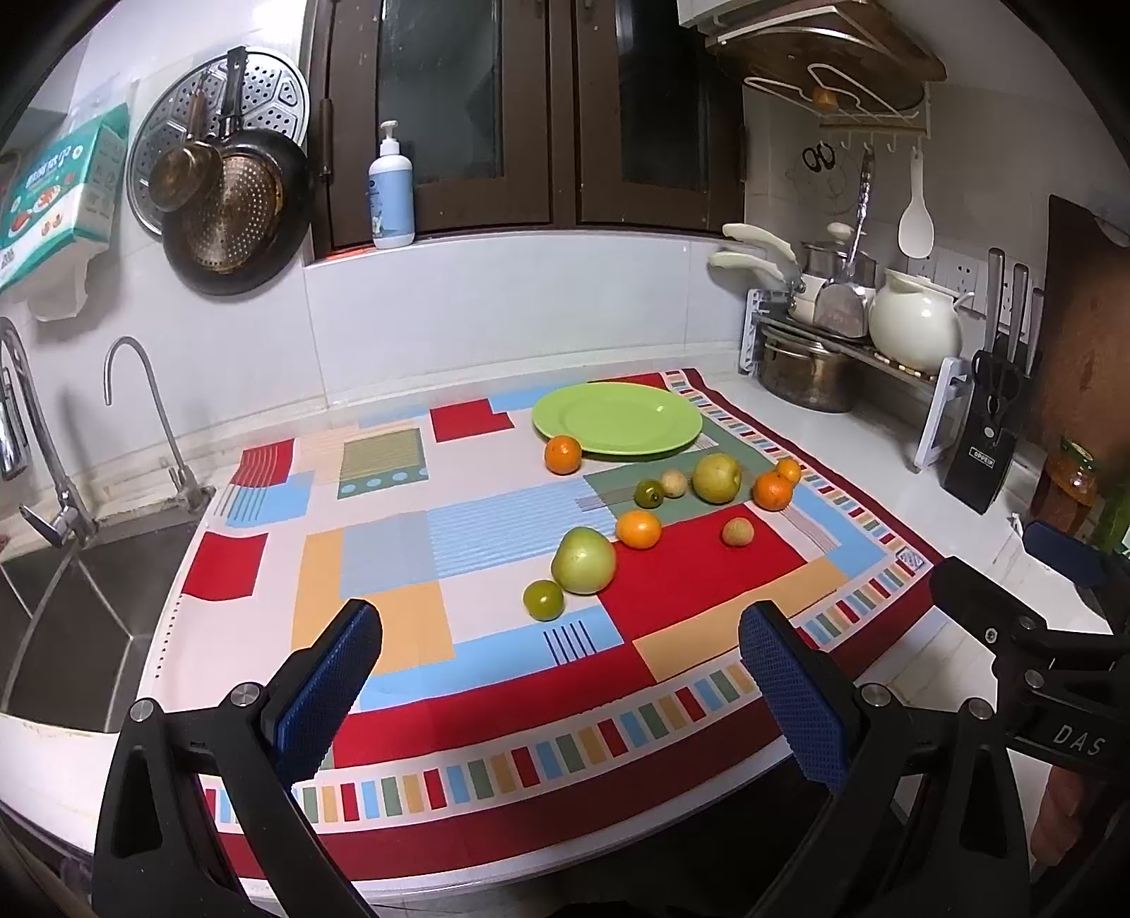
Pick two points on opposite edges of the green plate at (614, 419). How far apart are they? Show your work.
True size ≈ 22.1 cm
Edge pixels: (532, 419), (702, 419)
Apparent size = 702 - 532 = 170 px
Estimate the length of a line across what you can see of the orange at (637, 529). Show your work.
True size ≈ 3.9 cm
Edge pixels: (615, 529), (661, 529)
Apparent size = 661 - 615 = 46 px
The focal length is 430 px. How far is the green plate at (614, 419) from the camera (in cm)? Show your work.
Depth = focal length · true size / apparent size = 430 · 22.1 / 170 = 55.9 cm
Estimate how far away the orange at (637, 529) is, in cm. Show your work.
Depth = focal length · true size / apparent size = 430 · 3.9 / 46 = 36.5 cm
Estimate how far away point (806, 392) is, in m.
0.623
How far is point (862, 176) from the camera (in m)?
0.440
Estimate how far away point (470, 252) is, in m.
0.525
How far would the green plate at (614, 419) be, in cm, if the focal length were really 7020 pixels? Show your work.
Depth = focal length · true size / apparent size = 7020 · 22.1 / 170 = 912.6 cm
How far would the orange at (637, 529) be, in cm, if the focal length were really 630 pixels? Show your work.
Depth = focal length · true size / apparent size = 630 · 3.9 / 46 = 53.4 cm
